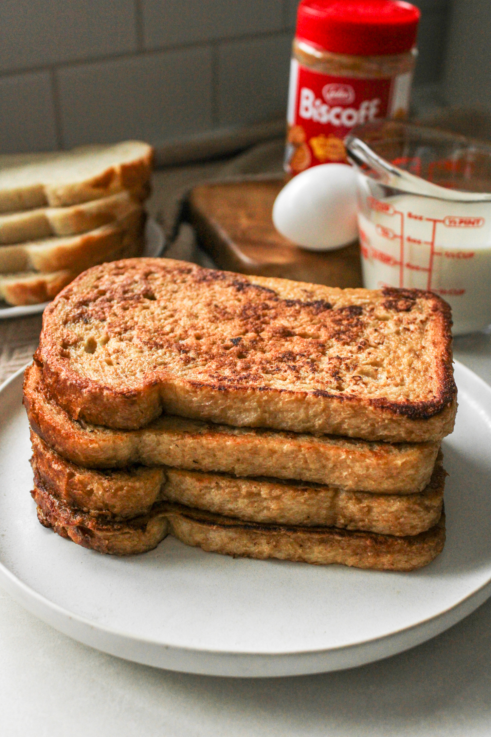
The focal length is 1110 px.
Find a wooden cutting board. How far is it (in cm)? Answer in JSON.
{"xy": [259, 239], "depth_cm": 53.2}
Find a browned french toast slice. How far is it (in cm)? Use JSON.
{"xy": [247, 353], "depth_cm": 39.5}
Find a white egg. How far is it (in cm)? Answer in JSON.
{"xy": [318, 208], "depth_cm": 50.0}
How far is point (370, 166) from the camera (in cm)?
47.8
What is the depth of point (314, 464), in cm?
37.1
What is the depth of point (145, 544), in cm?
37.5
